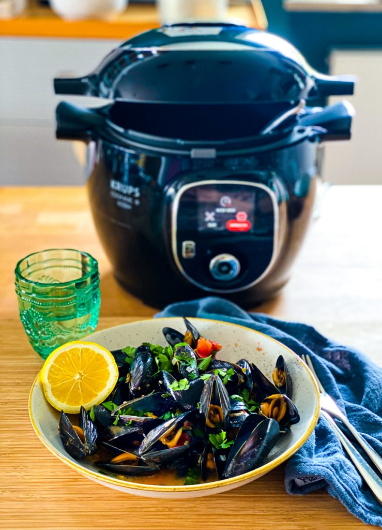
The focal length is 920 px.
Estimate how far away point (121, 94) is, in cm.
97.1
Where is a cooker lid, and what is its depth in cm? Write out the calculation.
Location: (204, 70)
Opposite edges: (57, 78), (353, 81)
Span in the image = sqrt((353 - 57)^2 + (81 - 78)^2) = 296 px
True span: about 31.0 cm
Depth = focal length * true span / span in the image = 920 * 31.0 / 296 = 96.4 cm
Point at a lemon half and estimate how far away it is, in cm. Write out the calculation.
Location: (78, 376)
Opposite edges: (44, 394), (113, 357)
Span in the image = sqrt((113 - 44)^2 + (394 - 357)^2) = 78 px
True span: about 7.2 cm
Depth = focal length * true span / span in the image = 920 * 7.2 / 78 = 84.9 cm
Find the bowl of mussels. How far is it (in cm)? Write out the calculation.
Location: (185, 411)
Opposite edges: (37, 434), (317, 389)
Span in the image = sqrt((317 - 37)^2 + (434 - 389)^2) = 284 px
True span: about 24.8 cm
Depth = focal length * true span / span in the image = 920 * 24.8 / 284 = 80.3 cm
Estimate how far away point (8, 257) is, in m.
1.21
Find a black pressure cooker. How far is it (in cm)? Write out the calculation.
Location: (202, 157)
Opposite edges: (185, 297), (222, 24)
Span in the image = sqrt((222 - 185)^2 + (297 - 24)^2) = 275 px
True span: about 30.0 cm
Depth = focal length * true span / span in the image = 920 * 30.0 / 275 = 100.4 cm
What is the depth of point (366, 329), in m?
1.04
